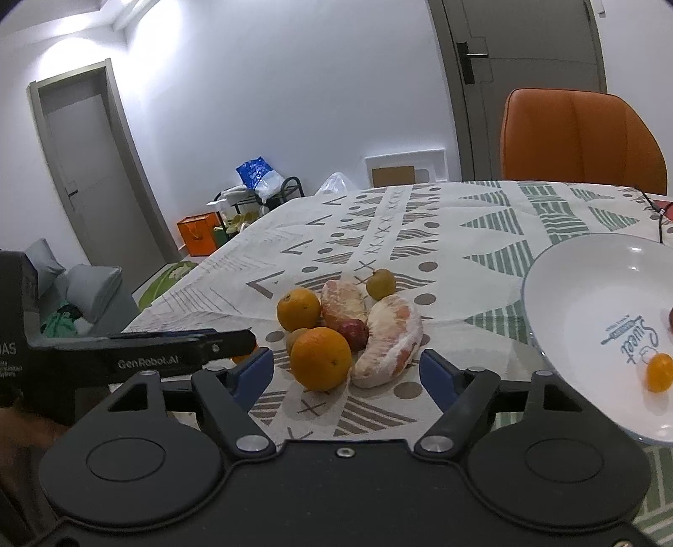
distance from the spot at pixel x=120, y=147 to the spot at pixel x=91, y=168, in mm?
~329 millimetres
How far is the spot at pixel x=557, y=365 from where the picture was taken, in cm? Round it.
~14 centimetres
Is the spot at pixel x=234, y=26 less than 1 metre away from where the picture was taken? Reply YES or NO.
NO
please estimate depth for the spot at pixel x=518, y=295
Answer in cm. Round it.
~24 centimetres
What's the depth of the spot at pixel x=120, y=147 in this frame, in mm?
~2005 millimetres
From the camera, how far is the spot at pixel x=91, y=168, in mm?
~1799 millimetres
